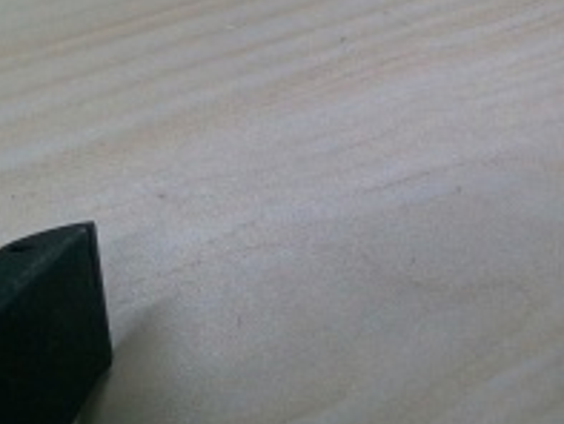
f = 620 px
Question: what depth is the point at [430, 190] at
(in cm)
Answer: 11.0 centimeters

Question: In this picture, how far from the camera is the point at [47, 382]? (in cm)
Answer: 7.6 centimeters

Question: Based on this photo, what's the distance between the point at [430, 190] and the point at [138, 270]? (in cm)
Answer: 5.3 centimeters

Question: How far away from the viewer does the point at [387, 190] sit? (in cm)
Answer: 11.1 centimeters

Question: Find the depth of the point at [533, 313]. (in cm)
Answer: 9.8 centimeters

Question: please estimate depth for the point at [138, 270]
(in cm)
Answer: 10.9 centimeters

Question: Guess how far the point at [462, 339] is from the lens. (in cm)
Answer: 9.7 centimeters

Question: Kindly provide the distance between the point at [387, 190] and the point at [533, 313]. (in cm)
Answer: 3.3 centimeters

